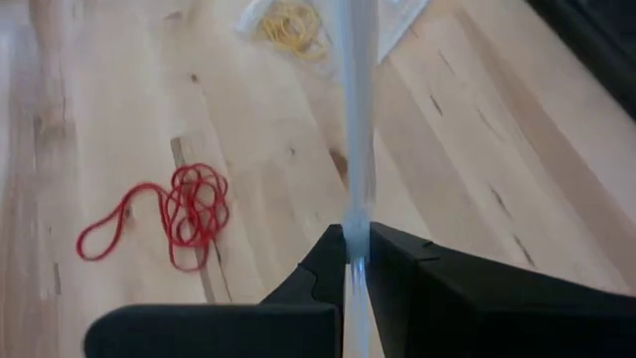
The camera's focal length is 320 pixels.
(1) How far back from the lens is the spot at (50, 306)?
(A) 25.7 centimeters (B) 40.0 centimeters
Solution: (A) 25.7 centimeters
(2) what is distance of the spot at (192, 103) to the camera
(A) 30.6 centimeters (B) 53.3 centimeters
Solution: (A) 30.6 centimeters
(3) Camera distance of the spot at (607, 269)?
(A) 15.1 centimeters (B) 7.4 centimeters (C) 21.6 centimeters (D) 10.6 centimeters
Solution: (C) 21.6 centimeters
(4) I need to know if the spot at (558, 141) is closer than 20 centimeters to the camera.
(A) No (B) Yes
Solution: (A) No
